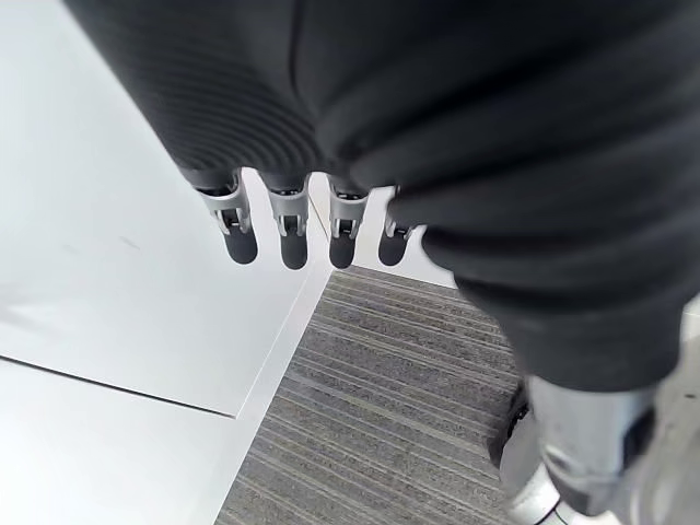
> Compute the depth of the spot at pixel x=491, y=368 in camera coordinates. In cm, please. Roughly is fine. Spell it out.
Fifty-six centimetres
> Compute the depth of the spot at pixel x=567, y=230 in camera coordinates. In cm, please. Roughly is fine. Spell it out.
Six centimetres
> Compute the depth of the spot at pixel x=104, y=348 in camera coordinates. In cm, please. Roughly is fine. Spell it out.
Twenty-eight centimetres
